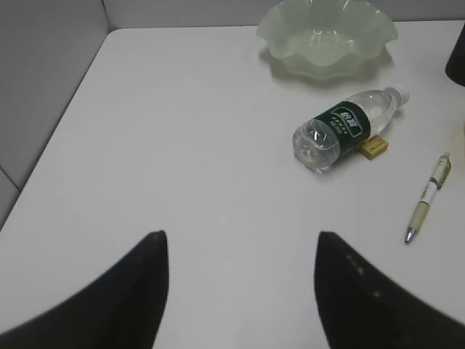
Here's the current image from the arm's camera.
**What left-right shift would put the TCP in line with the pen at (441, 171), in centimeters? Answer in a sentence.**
The off-center distance of the pen at (441, 171) from the gripper centerline is 24 cm to the right.

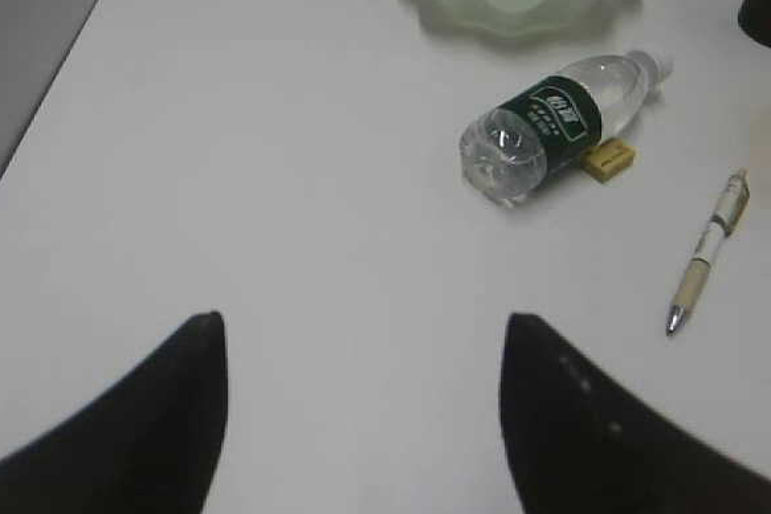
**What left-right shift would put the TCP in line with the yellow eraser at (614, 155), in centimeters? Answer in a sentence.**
The off-center distance of the yellow eraser at (614, 155) from the gripper centerline is 18 cm to the right.

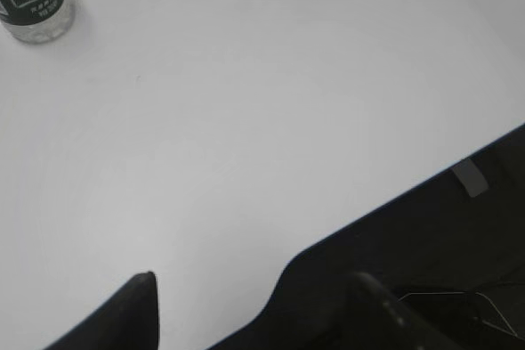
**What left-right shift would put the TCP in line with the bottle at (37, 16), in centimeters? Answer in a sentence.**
The off-center distance of the bottle at (37, 16) from the gripper centerline is 17 cm to the left.

